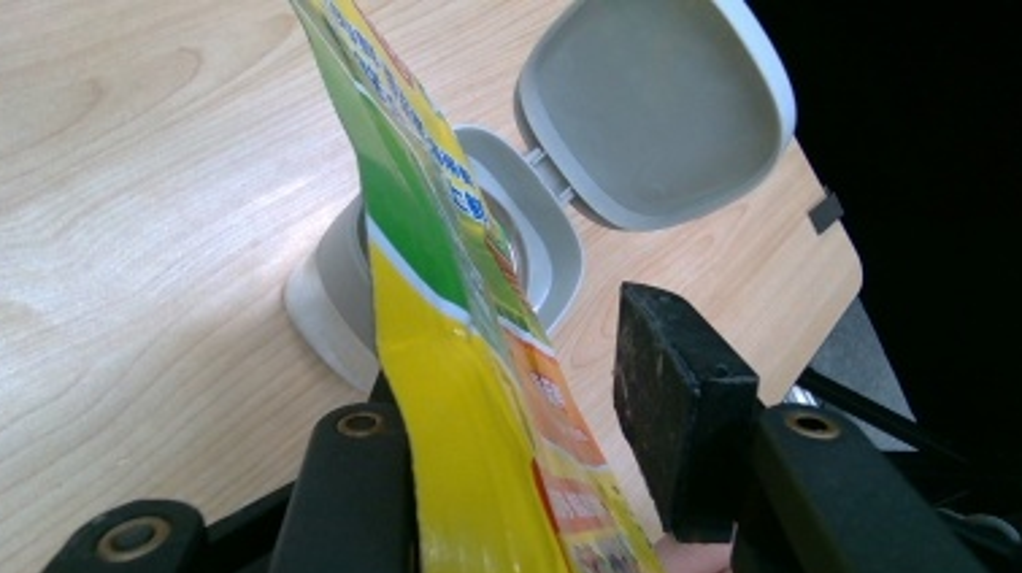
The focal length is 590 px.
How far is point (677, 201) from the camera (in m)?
0.192
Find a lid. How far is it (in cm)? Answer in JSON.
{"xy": [658, 106], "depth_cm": 17.4}
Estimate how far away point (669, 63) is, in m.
0.163
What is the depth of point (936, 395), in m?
1.338
